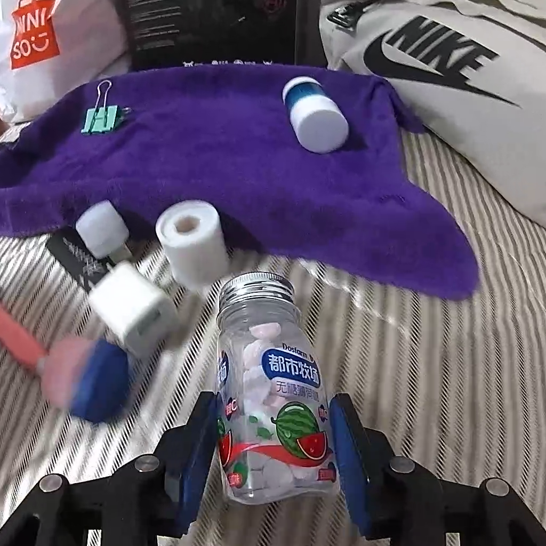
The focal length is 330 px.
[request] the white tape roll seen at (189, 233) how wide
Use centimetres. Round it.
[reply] 3 centimetres
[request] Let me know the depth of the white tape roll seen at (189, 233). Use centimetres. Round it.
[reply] 13 centimetres
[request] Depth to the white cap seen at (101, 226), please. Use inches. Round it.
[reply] 6 inches
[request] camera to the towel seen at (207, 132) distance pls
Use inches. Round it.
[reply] 9 inches
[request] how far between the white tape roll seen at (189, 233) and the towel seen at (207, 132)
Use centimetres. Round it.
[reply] 15 centimetres
